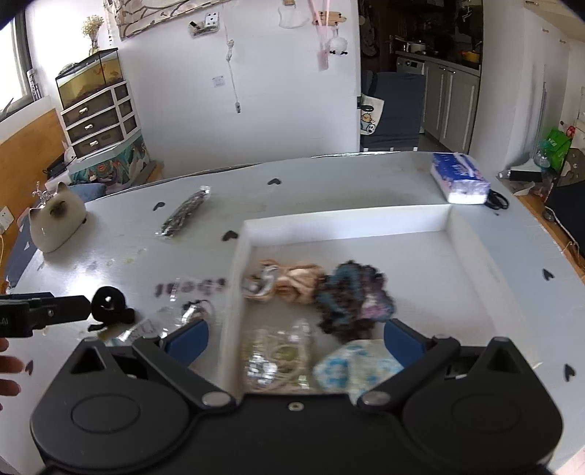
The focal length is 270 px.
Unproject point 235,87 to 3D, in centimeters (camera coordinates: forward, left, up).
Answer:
(112.2, 30.6, 80.7)

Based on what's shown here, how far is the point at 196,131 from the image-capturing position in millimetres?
1258

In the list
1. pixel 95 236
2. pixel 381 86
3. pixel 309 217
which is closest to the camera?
pixel 309 217

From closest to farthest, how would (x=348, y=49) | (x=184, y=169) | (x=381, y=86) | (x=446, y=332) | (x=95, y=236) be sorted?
(x=446, y=332)
(x=95, y=236)
(x=348, y=49)
(x=381, y=86)
(x=184, y=169)

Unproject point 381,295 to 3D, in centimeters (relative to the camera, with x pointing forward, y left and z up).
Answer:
(27.7, -8.8, -4.4)

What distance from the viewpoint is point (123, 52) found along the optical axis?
2.779 feet

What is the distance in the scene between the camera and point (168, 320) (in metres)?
0.323

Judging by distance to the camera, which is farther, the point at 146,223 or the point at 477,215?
the point at 146,223

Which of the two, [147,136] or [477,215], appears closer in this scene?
[477,215]

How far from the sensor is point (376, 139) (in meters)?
1.422

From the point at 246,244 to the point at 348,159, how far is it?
35.7cm

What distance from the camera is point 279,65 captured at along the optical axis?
1.063 m

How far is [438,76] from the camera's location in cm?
185.1

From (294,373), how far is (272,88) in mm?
1295

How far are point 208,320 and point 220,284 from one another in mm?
62

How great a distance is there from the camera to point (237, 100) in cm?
117.1

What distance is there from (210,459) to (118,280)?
45.4cm

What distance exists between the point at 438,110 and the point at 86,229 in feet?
8.907

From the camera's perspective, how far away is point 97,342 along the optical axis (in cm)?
7.0

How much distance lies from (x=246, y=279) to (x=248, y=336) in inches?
2.99

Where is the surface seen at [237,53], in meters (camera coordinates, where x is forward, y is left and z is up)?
(0.998, 0.282, 0.934)

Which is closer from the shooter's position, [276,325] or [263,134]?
[276,325]

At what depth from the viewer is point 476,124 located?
156.3 centimetres
